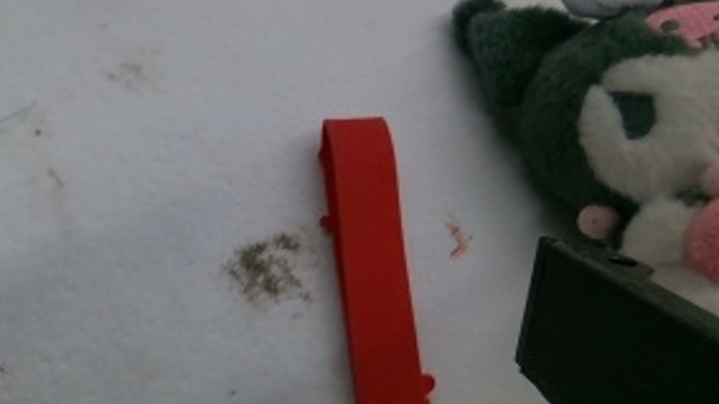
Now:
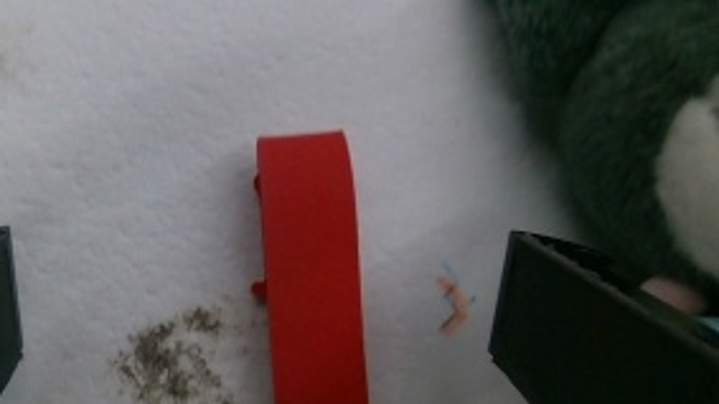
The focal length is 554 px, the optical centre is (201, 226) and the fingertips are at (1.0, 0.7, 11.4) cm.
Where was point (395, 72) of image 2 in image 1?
[407, 93]
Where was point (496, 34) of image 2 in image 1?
[472, 73]
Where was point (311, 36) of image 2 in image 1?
[350, 68]
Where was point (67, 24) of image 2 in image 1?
[185, 50]
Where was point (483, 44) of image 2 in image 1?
[465, 79]
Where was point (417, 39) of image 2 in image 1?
[420, 73]
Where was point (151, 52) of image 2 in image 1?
[243, 71]
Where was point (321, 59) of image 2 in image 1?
[358, 82]
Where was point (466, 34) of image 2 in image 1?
[452, 73]
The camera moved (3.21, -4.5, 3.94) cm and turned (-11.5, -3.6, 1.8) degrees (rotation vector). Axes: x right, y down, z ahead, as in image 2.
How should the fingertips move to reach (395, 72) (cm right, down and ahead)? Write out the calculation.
Same point in image 1: (407, 93)
Lens distortion: small
Without the rotation = (407, 93) rotated by (11.5, 3.6, -1.8) degrees = (459, -46)
Parallax in y = -46 - 72 = -118 px
Pixels from centre = -46 - 226 = -272 px
Depth = (focal length * move down - pixels from centre * move ahead) / parallax = (554 * (-4.5) - (-272) * 3.94) / (-118) = (-2493 - (-1071.68)) / (-118) = -1421.32 / (-118) = 12.0 cm
Right of the camera = (x - centre x) * depth / focal length = (395 - 201) * 12.0 / 554 = 4.2 cm
Down from the camera = (y - centre y) * depth / focal length = (72 - 226) * 12.0 / 554 = -3.3 cm
From the fingertips = (right, down, depth) - fingertips = (4.2, -3.3, 12.0) - (1.0, 0.7, 11.4) = (3.2, -4.0, 0.6) cm
Between the fingers? no
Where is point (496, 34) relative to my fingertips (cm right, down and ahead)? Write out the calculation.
Same point in image 1: (472, 73)
Lens distortion: small
Without the rotation = (472, 73) rotated by (11.5, 3.6, -1.8) degrees = (535, -74)
Parallax in y = -74 - 34 = -108 px
Pixels from centre = -74 - 226 = -300 px
Depth = (focal length * move down - pixels from centre * move ahead) / parallax = (554 * (-4.5) - (-300) * 3.94) / (-108) = (-2493 - (-1182)) / (-108) = -1311 / (-108) = 12.1 cm
Right of the camera = (x - centre x) * depth / focal length = (496 - 201) * 12.1 / 554 = 6.4 cm
Down from the camera = (y - centre y) * depth / focal length = (34 - 226) * 12.1 / 554 = -4.2 cm
From the fingertips = (right, down, depth) - fingertips = (6.4, -4.2, 12.1) - (1.0, 0.7, 11.4) = (5.4, -4.9, 0.7) cm
Between the fingers? no
